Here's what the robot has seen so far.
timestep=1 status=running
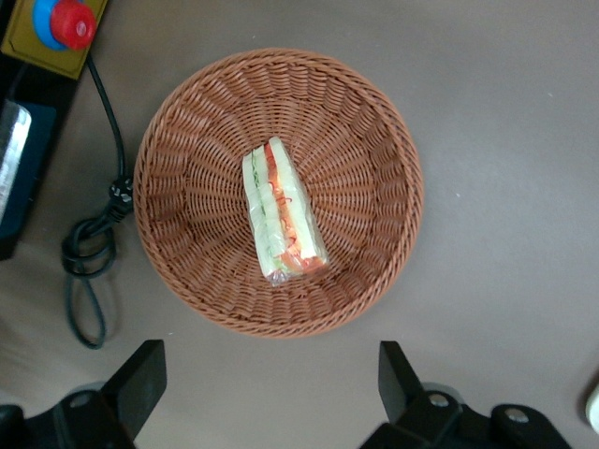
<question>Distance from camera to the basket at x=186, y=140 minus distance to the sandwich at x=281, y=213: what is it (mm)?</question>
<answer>by 66 millimeters</answer>
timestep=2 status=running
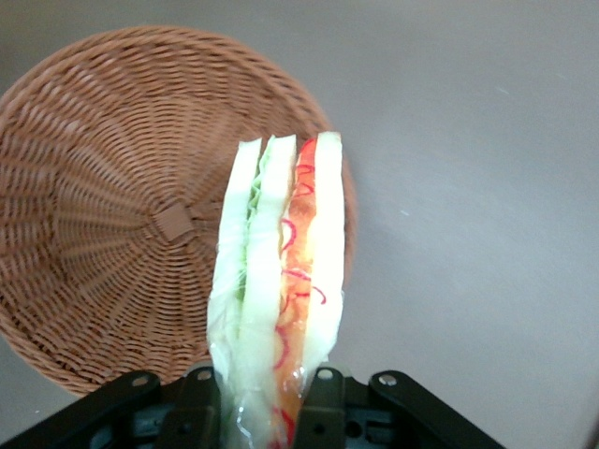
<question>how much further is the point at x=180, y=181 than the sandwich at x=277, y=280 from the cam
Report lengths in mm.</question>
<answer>176 millimeters behind.</answer>
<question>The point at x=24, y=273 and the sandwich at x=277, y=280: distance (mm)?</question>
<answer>Roughly 268 millimeters.</answer>
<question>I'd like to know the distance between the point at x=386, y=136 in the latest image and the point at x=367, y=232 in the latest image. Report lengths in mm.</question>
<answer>It comes to 88 millimeters.</answer>
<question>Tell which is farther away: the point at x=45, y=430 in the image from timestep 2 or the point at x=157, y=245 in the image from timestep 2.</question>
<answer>That would be the point at x=157, y=245 in the image from timestep 2.</answer>
